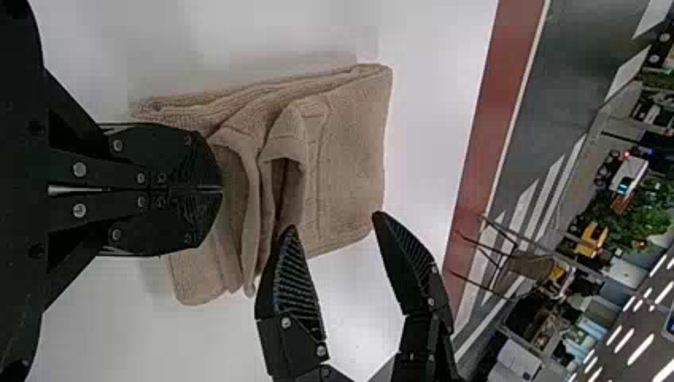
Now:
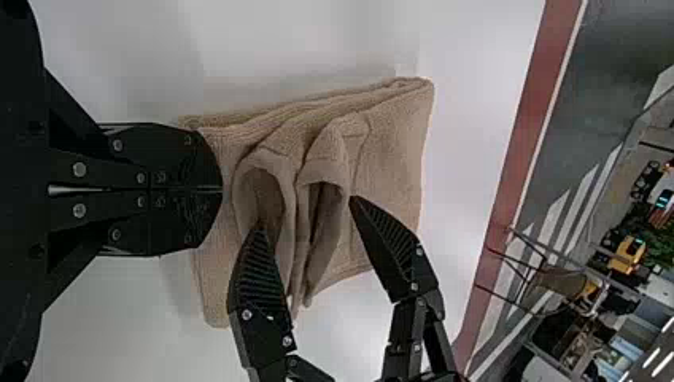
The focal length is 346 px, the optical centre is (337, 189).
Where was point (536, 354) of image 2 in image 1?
[509, 337]
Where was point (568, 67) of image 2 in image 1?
[534, 60]
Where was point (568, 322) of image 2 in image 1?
[538, 305]
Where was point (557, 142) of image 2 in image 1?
[525, 133]
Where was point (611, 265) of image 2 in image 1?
[577, 249]
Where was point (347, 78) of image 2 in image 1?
[309, 63]
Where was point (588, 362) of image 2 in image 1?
[558, 342]
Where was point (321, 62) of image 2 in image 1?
[283, 47]
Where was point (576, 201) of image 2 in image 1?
[544, 190]
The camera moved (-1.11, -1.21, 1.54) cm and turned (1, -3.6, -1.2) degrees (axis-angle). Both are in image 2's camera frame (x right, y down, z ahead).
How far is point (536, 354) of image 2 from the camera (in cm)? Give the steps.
Same point in image 1: (509, 337)
Lens distortion: small
Without the rotation = (509, 337) rotated by (-1, 3.6, 1.2) degrees = (535, 353)
Shift in x = 535 − 536 = -1 px, too small to triangulate
Depth by eye ≈ 759.0 cm
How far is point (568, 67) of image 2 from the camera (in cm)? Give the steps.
Same point in image 1: (534, 60)
Lens distortion: small
Without the rotation = (534, 60) rotated by (-1, 3.6, 1.2) degrees = (565, 66)
Shift in x = 565 − 568 = -3 px, too small to triangulate
Depth by eye ≈ 276.3 cm
